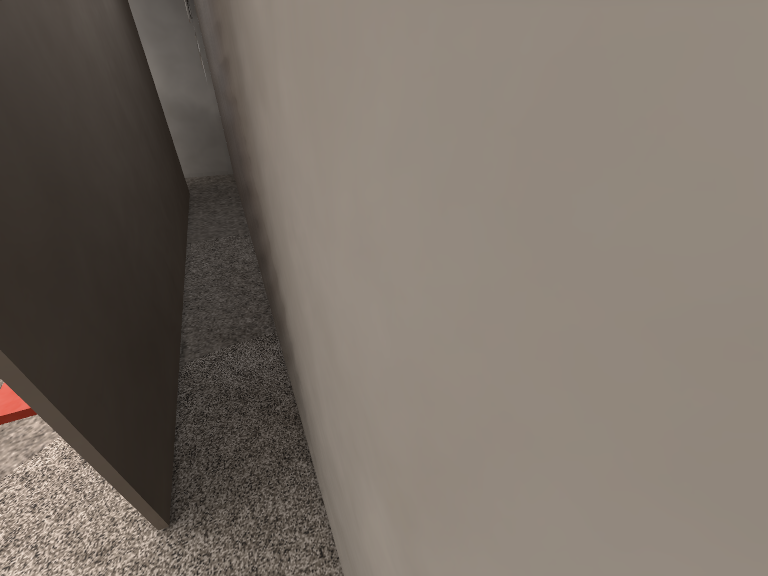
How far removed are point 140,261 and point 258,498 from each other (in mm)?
1395

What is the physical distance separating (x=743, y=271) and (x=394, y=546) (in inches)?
14.59

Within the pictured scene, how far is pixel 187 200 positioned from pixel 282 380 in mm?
3254

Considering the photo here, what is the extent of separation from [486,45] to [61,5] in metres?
2.489

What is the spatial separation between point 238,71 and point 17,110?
0.865 metres

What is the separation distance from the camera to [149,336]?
5.369 feet

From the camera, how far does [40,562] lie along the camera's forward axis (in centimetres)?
125.1

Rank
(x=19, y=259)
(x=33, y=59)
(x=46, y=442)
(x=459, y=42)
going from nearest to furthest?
(x=459, y=42) → (x=19, y=259) → (x=33, y=59) → (x=46, y=442)

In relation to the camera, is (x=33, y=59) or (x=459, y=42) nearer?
(x=459, y=42)

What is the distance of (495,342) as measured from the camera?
106 mm

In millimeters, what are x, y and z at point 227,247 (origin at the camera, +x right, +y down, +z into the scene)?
(-1625, -421, 3299)

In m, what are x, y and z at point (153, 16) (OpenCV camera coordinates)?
(-2.848, -3.355, 3.926)

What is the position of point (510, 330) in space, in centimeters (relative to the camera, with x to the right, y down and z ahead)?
(3.9, 1.3, 9.8)

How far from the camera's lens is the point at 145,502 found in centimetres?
120.2

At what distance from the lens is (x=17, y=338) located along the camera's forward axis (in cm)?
77.2

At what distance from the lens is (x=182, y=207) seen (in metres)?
3.553

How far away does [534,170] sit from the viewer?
7.8cm

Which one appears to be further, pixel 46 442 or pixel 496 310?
pixel 46 442

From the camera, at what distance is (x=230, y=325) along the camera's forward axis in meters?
2.370

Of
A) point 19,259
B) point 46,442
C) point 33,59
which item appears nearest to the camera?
point 19,259

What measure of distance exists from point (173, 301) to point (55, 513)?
4.079 feet

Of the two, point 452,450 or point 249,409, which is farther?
point 249,409

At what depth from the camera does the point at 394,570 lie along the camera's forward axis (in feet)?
1.108
